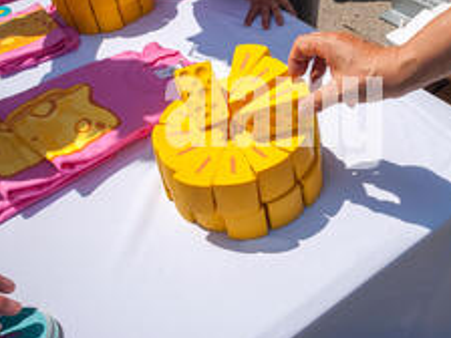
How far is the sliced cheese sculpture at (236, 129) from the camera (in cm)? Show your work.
Edge pixels: (240, 44), (240, 240)
Real size ≈ 33.5 cm
Apparent size = 240 - 44 = 196 px
Focal length ≈ 450 px
Depth = focal length × real size / apparent size = 450 × 33.5 / 196 = 76.9 cm
